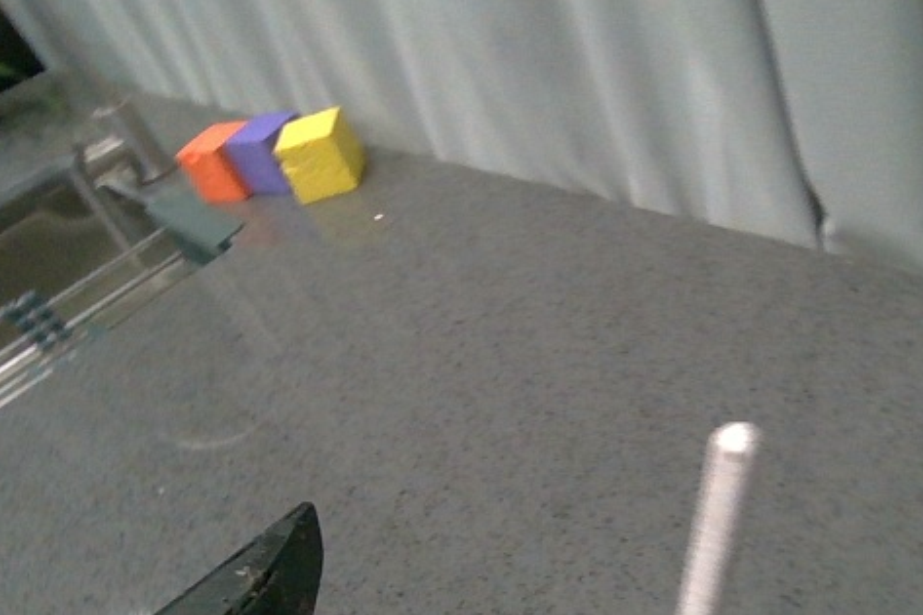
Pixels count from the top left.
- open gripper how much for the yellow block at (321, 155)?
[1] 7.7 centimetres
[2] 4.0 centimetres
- [1]
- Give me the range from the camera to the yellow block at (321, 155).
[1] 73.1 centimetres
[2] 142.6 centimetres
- [1]
